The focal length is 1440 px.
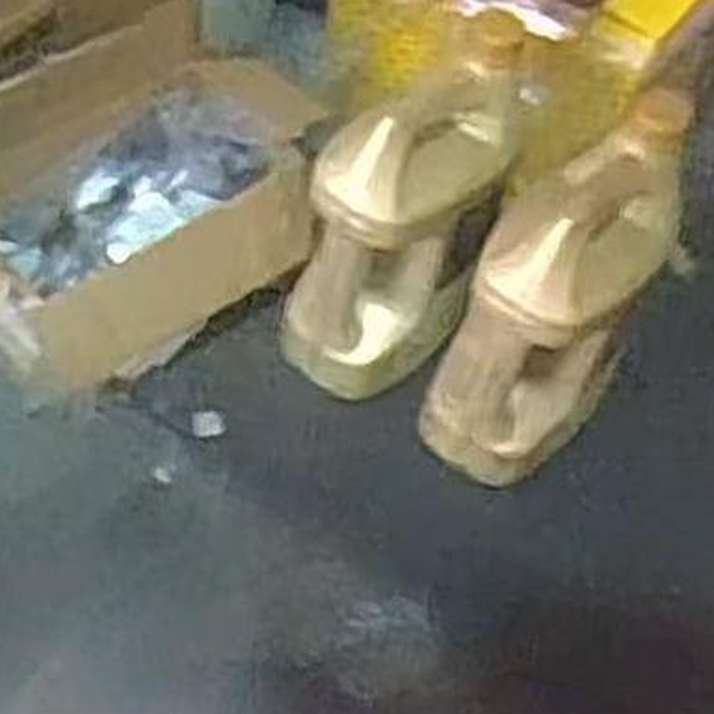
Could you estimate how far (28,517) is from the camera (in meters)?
1.16

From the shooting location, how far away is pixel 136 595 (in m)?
1.15

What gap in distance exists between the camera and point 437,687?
3.740 feet

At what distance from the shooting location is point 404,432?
1.27 m

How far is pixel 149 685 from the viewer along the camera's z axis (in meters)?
1.10

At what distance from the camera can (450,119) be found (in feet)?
3.69

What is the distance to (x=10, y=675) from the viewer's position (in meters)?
1.08

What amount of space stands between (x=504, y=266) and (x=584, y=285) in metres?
0.06

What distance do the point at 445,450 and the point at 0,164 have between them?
45.5 centimetres

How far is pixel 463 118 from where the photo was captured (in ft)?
3.71

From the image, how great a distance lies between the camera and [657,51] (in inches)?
49.41

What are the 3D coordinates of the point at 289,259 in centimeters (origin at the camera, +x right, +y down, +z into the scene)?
(-6.0, -8.6, 127.9)

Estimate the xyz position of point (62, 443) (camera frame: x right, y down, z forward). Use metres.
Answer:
(-0.251, 0.074, 1.214)

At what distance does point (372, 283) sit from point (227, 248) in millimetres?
132

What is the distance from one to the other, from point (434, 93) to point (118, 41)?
1.043 ft

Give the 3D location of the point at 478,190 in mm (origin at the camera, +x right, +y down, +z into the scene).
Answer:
(91, -125, 1120)
